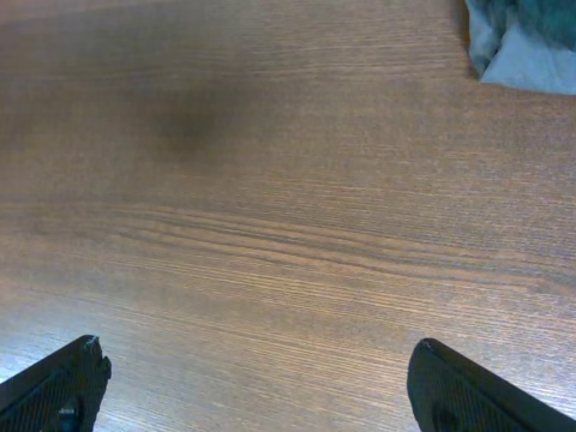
Query: What's the distance between the gripper's fingertips and the grey garment seen at column 522, row 60?
a) 53.5 centimetres
b) 18.3 centimetres
c) 31.3 centimetres
Result: c) 31.3 centimetres
